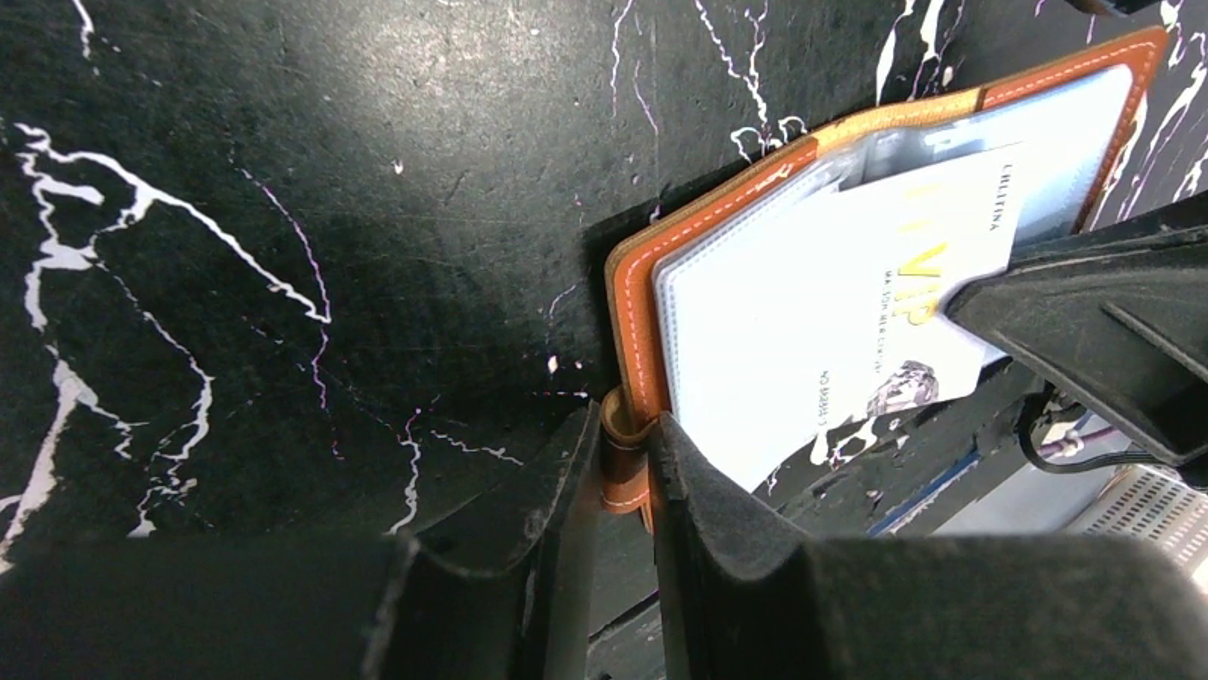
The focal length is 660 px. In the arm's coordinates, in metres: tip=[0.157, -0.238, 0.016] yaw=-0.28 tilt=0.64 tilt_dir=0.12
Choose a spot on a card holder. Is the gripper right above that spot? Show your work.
Card holder: pixel (635, 402)
Where the gripper would land: (619, 417)
Gap right in the image ≈ 0.001 m
Gap up in the image ≈ 0.007 m
Image right, in the arm's axes = (cos(yaw), sin(yaw)) = (cos(-0.28), sin(-0.28)) = (0.961, -0.276)
Image up, in the arm's axes = (-sin(yaw), cos(yaw)) = (0.276, 0.961)
Move = gap right × image right + gap up × image up = 0.001 × (0.961, -0.276) + 0.007 × (0.276, 0.961) = (0.003, 0.006) m
New position = tip + move = (0.157, -0.238) + (0.003, 0.006) = (0.160, -0.232) m
Distance to move = √(0.003² + 0.006²) = 0.007 m
Lined up (within 0.02 m)? 0.007 < 0.02, so yes
